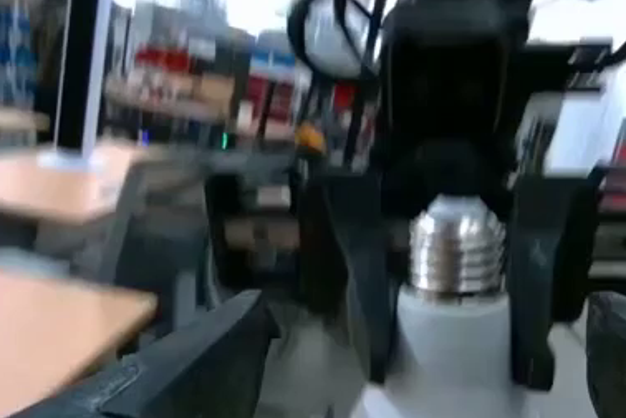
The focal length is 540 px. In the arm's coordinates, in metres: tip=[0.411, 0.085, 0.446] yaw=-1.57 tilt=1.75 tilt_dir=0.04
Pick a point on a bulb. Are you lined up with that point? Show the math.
Bulb: pixel (449, 385)
Going straight down, the gripper lands: below the image
Error right in the image ≈ 0.012 m
Error up in the image ≈ 0.020 m
Image right, in the arm's axes = (cos(yaw), sin(yaw)) = (cos(-1.57), sin(-1.57)) = (0.001, -1.000)
Image up, in the arm's axes = (-sin(yaw), cos(yaw)) = (1.000, 0.001)
Move = error right × image right + error up × image up = 0.012 × (0.001, -1.000) + 0.020 × (1.000, 0.001) = (0.020, -0.012) m
Goal = tip + move = (0.411, 0.085) + (0.020, -0.012) = (0.431, 0.073) m
Distance to move = √(0.020² + (-0.012)²) = 0.023 m
Lined up (within 0.02 m)? 0.023 ≥ 0.02, so no
